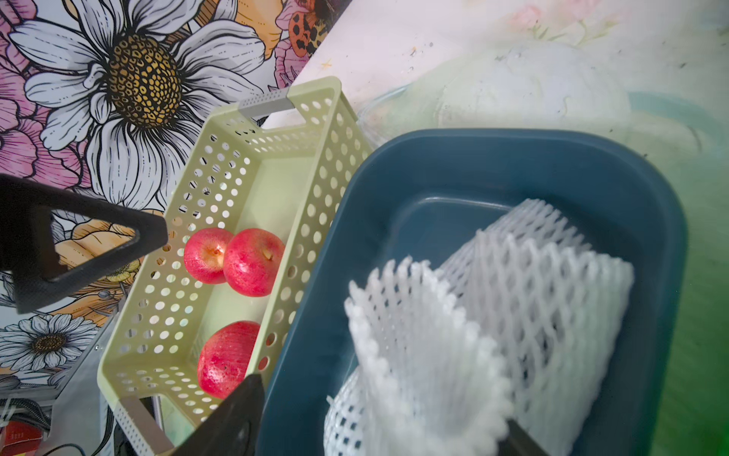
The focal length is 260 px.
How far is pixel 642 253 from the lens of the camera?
4.32 inches

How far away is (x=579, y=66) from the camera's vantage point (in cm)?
19.6

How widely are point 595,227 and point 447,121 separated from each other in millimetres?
146

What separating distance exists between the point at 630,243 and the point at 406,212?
13.9 centimetres

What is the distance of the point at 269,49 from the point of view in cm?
40.0

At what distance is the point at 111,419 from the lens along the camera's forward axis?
1.138 feet

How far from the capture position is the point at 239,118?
0.288 meters

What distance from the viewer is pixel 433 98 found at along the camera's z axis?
0.256m

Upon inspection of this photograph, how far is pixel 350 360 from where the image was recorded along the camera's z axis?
0.212 metres

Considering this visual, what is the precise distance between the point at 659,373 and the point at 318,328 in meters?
0.173

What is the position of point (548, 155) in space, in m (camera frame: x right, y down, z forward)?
(0.099, -0.040, 0.133)

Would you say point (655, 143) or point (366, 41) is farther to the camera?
point (366, 41)

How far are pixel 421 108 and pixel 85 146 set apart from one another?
432 mm

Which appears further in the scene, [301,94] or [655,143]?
[301,94]

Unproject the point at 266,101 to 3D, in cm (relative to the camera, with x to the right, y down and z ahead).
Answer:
(-8.9, -12.4, 24.9)

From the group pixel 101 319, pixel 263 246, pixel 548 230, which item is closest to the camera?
pixel 548 230

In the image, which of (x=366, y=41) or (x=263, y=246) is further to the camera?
(x=366, y=41)

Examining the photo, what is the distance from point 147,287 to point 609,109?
1.447 ft

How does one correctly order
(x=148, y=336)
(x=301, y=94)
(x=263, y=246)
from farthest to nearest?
(x=148, y=336) → (x=263, y=246) → (x=301, y=94)

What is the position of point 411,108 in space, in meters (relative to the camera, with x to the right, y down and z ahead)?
(0.056, -0.126, 0.266)

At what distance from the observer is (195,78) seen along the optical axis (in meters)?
0.366

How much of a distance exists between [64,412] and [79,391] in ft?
0.160

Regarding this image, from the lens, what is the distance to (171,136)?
384mm
